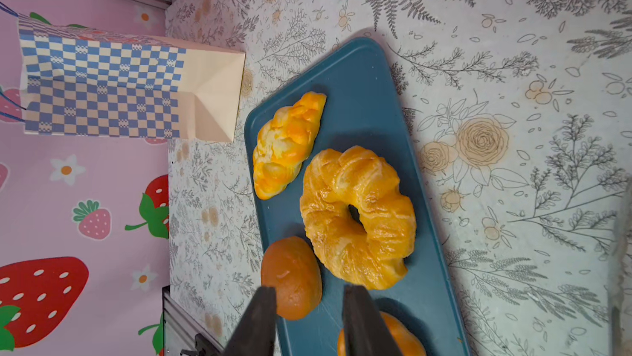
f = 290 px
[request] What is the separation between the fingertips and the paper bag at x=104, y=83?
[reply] 42.7 centimetres
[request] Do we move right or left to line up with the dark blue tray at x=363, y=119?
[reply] right
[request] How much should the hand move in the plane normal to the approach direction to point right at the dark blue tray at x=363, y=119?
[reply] right by 6.4 centimetres and down by 3.5 centimetres
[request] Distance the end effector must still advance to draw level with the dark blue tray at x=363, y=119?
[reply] 24.5 centimetres
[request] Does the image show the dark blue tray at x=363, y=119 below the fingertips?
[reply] no
